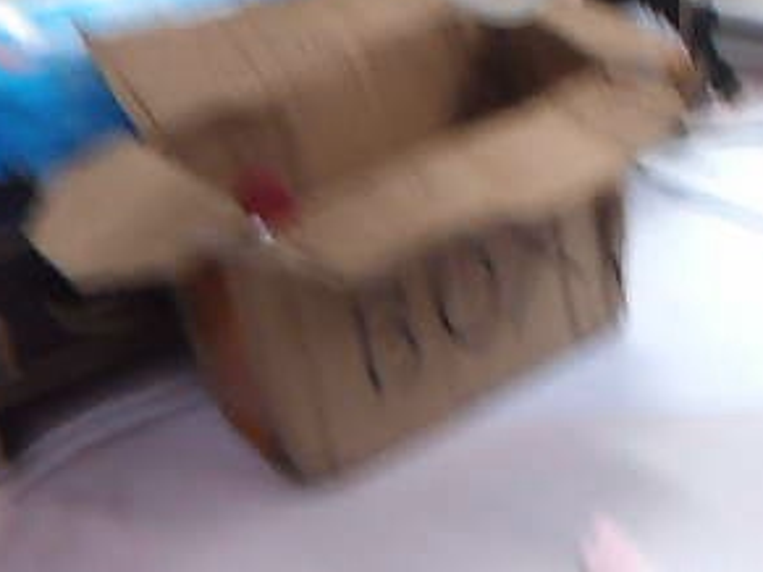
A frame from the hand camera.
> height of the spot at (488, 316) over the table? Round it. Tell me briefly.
It's 4 cm up.
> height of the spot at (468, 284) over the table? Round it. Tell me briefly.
Its height is 6 cm.
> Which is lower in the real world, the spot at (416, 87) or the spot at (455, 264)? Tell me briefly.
The spot at (455, 264) is lower.
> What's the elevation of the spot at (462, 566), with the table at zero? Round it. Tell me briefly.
Its height is 0 cm.
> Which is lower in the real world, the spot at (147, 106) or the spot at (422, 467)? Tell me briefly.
It's the spot at (422, 467).
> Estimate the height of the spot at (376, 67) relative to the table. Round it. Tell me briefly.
It's 13 cm up.
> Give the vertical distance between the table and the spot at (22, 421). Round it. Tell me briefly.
It's 2 cm up.
